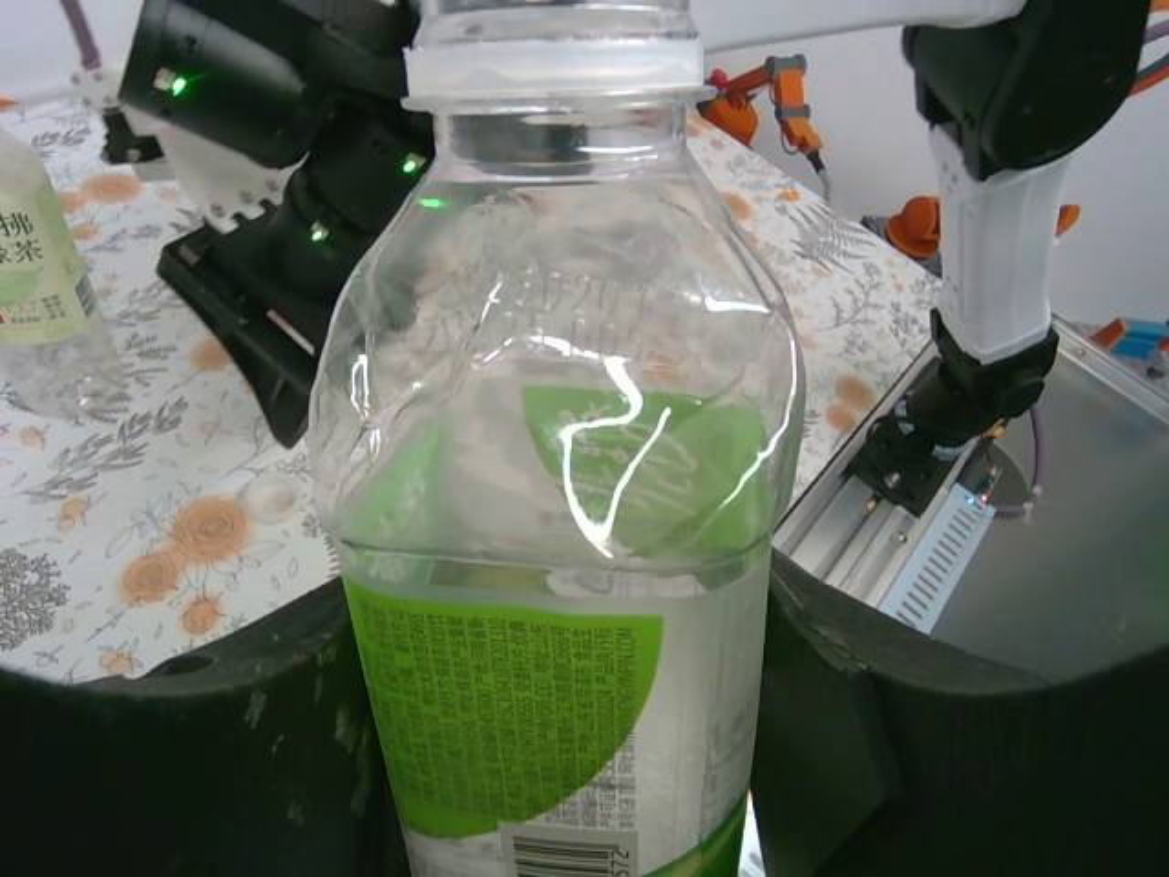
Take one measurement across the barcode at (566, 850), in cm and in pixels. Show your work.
Actual size ≈ 1.5 cm
Edges: (506, 850), (634, 850)
Size in the image = 634 − 506 = 128 px
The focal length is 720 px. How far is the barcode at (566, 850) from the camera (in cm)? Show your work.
Distance from the camera = focal length × actual size / size in the image = 720 × 1.5 / 128 = 8.4 cm
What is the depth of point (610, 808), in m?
0.082
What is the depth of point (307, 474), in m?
0.477
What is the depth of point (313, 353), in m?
0.354
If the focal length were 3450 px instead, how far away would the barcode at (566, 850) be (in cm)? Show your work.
Distance from the camera = focal length × actual size / size in the image = 3450 × 1.5 / 128 = 40.4 cm
